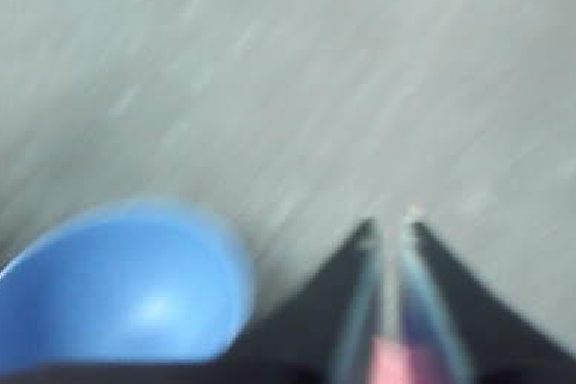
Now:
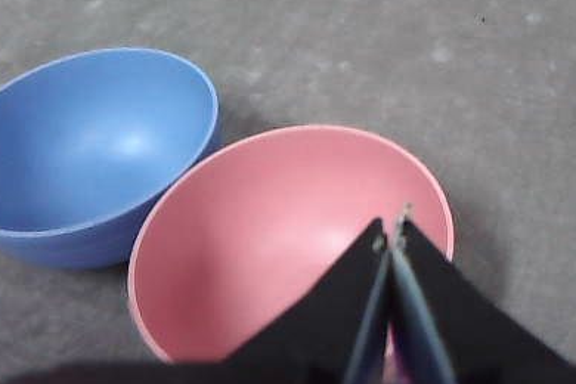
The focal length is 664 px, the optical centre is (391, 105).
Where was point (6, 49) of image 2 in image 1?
[29, 155]
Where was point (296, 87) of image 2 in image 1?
[323, 232]
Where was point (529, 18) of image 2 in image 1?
[568, 164]
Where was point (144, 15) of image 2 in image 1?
[171, 123]
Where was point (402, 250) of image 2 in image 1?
on the gripper
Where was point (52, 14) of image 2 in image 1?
[77, 113]
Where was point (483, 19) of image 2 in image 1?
[520, 161]
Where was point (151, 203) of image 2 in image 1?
out of view
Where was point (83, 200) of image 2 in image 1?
hidden
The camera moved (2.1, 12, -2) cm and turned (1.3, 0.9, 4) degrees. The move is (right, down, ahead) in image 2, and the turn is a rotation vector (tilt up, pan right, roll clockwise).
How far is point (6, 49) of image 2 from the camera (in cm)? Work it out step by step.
Match in image 1: (29, 155)
Lens distortion: small
Without the rotation = (29, 155) rotated by (-1.3, -0.9, -4) degrees = (19, 196)
Parallax in y = 196 - 49 = 147 px
Pixels from centre = 196 - 105 = 91 px
Depth = (focal length * move down - pixels from centre * move ahead) / parallax = (664 * 12 - 91 * (-2)) / 147 = (7968 - (-182)) / 147 = 8150 / 147 = 55.4 cm
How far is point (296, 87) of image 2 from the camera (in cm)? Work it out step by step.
Match in image 1: (323, 232)
Lens distortion: small
Without the rotation = (323, 232) rotated by (-1.3, -0.9, -4) degrees = (322, 253)
Parallax in y = 253 - 87 = 166 px
Pixels from centre = 253 - 105 = 148 px
Depth = (focal length * move down - pixels from centre * move ahead) / parallax = (664 * 12 - 148 * (-2)) / 166 = (7968 - (-296)) / 166 = 8264 / 166 = 49.8 cm
